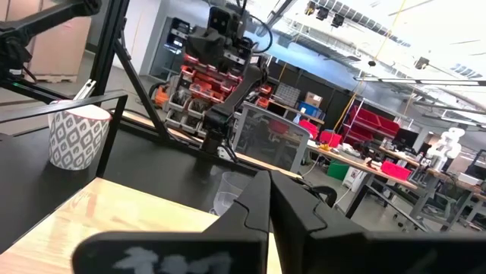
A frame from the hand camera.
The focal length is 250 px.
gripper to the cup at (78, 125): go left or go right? left
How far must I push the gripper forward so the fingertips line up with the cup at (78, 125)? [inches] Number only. 11.7
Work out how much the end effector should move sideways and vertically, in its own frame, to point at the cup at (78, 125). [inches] left 11.4, down 2.7
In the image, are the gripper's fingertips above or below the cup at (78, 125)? below
